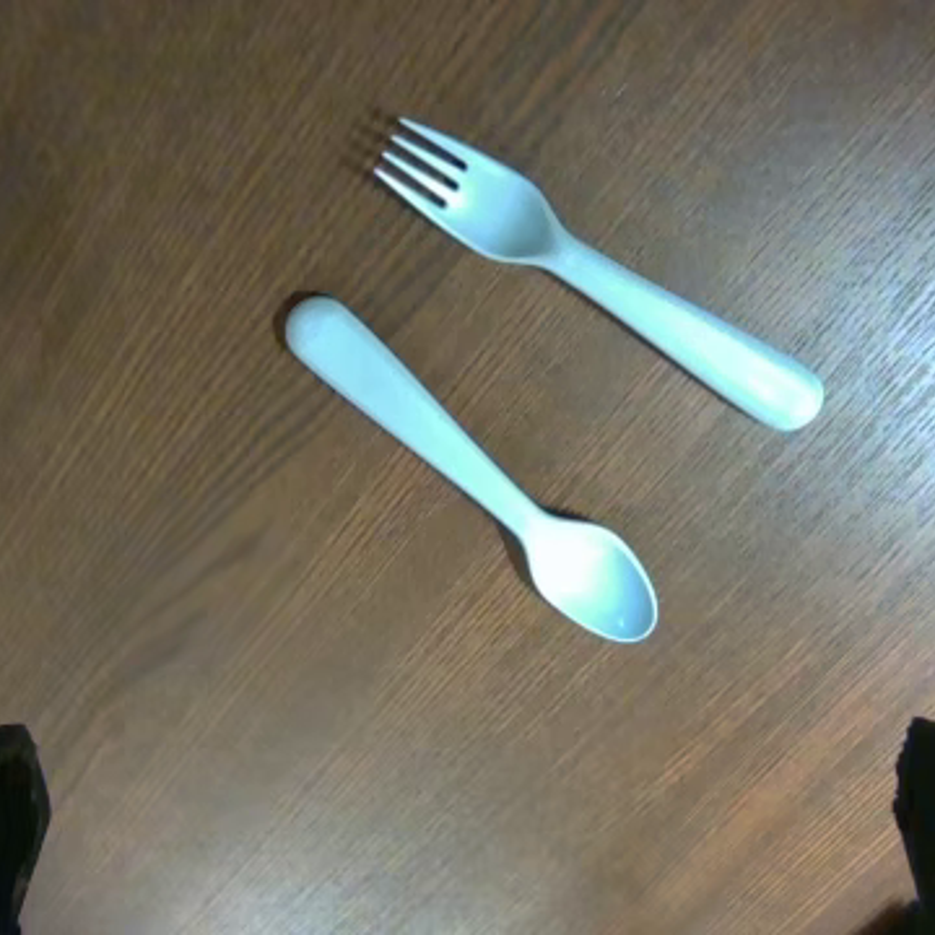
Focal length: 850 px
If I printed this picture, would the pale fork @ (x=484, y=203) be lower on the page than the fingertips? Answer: No.
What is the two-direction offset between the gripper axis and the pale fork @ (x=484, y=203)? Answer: Move the gripper 9 mm to the right and 38 mm up.
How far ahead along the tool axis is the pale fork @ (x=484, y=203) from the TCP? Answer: Close to 189 mm.
